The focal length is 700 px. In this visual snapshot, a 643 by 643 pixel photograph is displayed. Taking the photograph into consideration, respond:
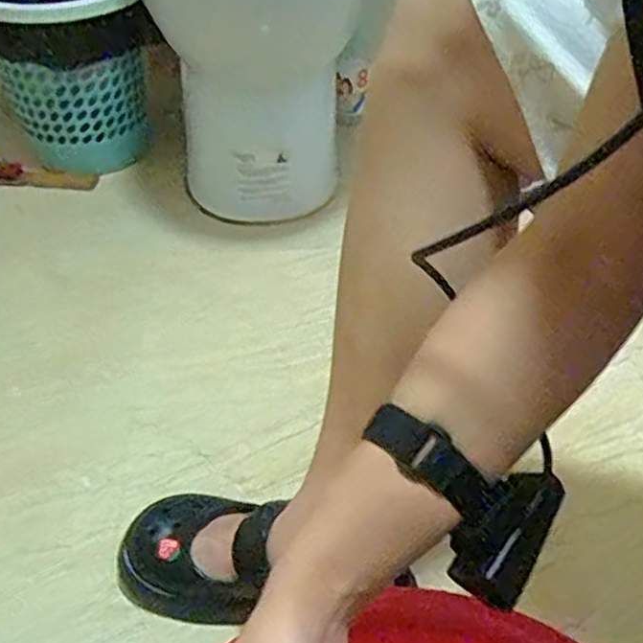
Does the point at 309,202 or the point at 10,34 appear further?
the point at 309,202

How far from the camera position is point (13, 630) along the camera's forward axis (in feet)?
1.899

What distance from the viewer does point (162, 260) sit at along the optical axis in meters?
0.958

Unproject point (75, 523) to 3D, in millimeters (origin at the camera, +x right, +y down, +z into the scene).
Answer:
(-238, 195, 664)

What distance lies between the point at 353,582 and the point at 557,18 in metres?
0.316

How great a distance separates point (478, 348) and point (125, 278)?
2.187ft

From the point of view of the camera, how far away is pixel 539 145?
1.346ft

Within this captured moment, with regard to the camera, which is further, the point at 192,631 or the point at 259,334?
the point at 259,334

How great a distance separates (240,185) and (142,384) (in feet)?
1.092

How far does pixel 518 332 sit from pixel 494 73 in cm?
17.6

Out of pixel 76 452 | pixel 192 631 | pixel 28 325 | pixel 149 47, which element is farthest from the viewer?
pixel 149 47

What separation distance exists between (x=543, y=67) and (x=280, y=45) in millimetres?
602

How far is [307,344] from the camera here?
2.820ft

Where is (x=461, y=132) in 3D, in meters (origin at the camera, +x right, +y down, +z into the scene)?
(0.087, -0.118, 0.446)

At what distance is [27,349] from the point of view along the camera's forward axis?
82.0cm

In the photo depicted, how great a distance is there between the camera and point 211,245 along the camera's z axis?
39.34 inches

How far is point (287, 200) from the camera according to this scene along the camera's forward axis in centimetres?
102.6

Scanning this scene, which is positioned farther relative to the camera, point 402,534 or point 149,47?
point 149,47

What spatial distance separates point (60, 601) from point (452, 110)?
51.3 cm

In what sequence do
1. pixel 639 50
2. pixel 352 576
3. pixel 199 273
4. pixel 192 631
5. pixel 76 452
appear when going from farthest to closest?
pixel 199 273
pixel 76 452
pixel 192 631
pixel 352 576
pixel 639 50

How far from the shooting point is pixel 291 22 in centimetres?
92.3

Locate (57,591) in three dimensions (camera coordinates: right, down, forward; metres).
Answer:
(-0.234, 0.240, 0.607)

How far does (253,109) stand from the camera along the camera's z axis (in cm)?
94.6
